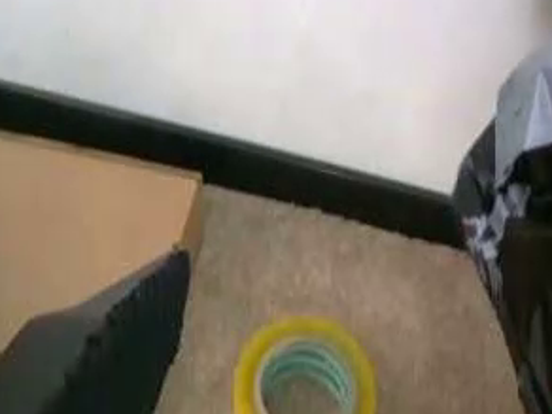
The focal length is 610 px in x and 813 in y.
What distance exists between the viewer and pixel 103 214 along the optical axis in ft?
1.993

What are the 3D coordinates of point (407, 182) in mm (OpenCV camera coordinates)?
(147, -21, 669)

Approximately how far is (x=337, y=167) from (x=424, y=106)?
11.4cm

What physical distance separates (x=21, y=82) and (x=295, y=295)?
34.5 cm

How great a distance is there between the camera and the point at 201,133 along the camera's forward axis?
0.698 m

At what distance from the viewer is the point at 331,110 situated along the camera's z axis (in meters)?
0.644

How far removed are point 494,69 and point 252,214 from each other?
0.943 ft

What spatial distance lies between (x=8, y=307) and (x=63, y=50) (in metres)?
0.233

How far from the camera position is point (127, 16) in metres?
0.646

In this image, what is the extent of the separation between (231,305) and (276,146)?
0.472 ft

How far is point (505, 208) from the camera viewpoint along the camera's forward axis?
300 millimetres

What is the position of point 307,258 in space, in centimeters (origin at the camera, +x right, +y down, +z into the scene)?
(3.6, 4.2, 66.9)

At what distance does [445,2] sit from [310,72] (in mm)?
144

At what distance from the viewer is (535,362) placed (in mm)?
280

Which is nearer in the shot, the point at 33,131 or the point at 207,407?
the point at 207,407

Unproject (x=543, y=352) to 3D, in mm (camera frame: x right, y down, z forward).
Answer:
(128, 52, 276)

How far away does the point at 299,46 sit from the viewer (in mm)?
616

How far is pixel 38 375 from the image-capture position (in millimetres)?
92

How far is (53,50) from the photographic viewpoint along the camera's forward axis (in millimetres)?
689

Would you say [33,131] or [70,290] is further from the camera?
[33,131]
